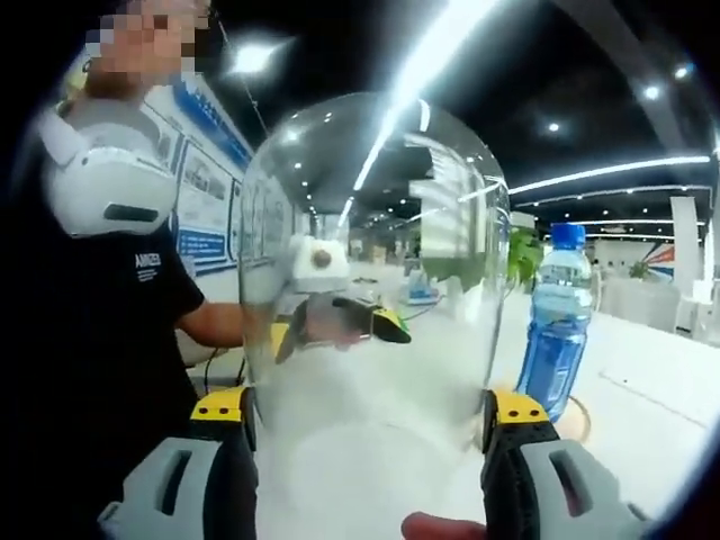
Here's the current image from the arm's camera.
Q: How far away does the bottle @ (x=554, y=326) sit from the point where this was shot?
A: ~0.16 meters.
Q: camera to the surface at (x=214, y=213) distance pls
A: ~2.15 meters.
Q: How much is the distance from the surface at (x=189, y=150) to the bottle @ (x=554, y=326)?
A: ~2.43 meters.
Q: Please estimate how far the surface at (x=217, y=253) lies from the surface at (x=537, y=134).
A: ~4.36 meters.
